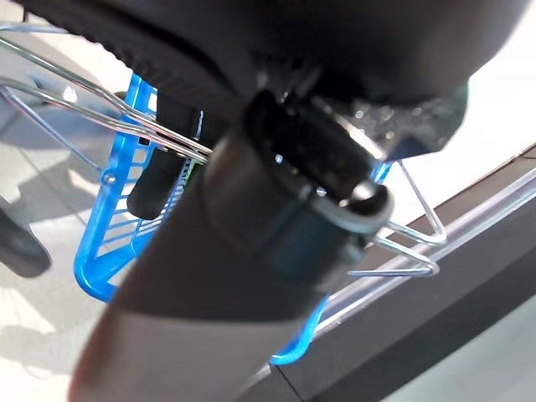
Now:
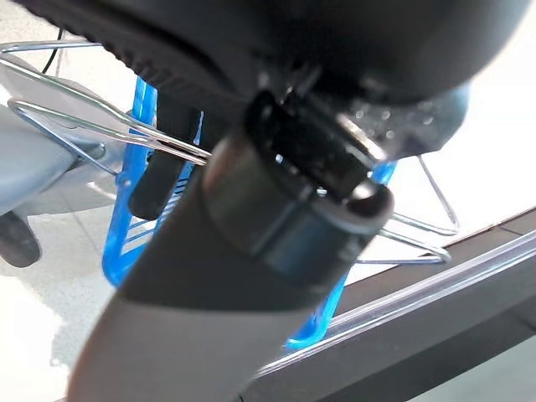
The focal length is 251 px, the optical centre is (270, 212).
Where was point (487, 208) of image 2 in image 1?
[507, 137]
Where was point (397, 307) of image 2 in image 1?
[429, 252]
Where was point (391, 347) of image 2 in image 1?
[429, 295]
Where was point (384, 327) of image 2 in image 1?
[419, 275]
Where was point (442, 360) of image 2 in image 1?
[484, 303]
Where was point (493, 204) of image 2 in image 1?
[513, 131]
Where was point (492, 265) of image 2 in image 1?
[523, 191]
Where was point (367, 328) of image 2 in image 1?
[400, 279]
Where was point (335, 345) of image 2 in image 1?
[369, 301]
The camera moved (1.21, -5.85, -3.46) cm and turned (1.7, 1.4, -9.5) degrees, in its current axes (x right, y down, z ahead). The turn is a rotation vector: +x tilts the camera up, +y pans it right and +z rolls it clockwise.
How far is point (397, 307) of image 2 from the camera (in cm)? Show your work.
Match in image 1: (429, 252)
Lens distortion: small
With the camera's turn undone = (429, 252) rotated by (-1.7, -1.4, 9.5) degrees = (412, 284)
Disparity in y = 284 - 307 = -23 px
Pixels from centre = 284 - 212 = 72 px
Depth = (focal length * move down - pixels from centre * move ahead) / disparity = (251 * (-5.85) - 72 * (-3.46)) / (-23) = (-1468.35 - (-249.12)) / (-23) = -1219.23 / (-23) = 53.0 cm
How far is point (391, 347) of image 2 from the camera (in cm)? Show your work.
Match in image 1: (429, 295)
Lens distortion: small
With the camera's turn undone = (429, 295) rotated by (-1.7, -1.4, 9.5) degrees = (406, 327)
Disparity in y = 327 - 347 = -20 px
Pixels from centre = 327 - 212 = 115 px
Depth = (focal length * move down - pixels from centre * move ahead) / disparity = (251 * (-5.85) - 115 * (-3.46)) / (-20) = (-1468.35 - (-397.9)) / (-20) = -1070.45 / (-20) = 53.5 cm
